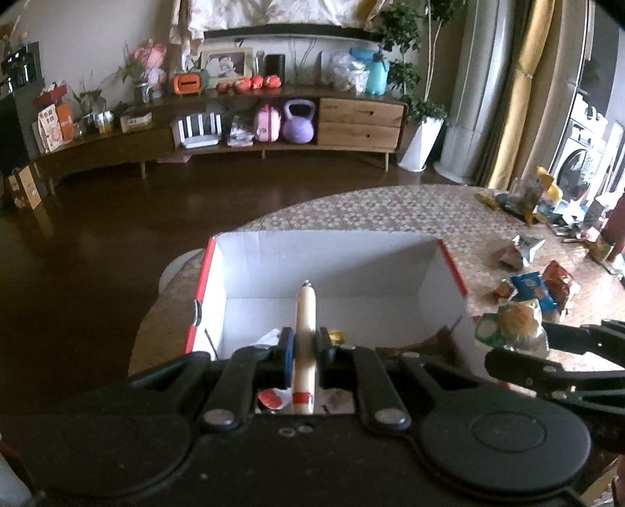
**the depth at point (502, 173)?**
About 1.53 meters

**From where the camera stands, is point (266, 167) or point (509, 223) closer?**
Point (509, 223)

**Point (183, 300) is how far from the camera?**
About 0.38 meters

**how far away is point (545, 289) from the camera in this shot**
About 0.37 meters

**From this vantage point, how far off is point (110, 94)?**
About 1.39 meters

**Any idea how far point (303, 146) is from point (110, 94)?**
About 1.42 meters

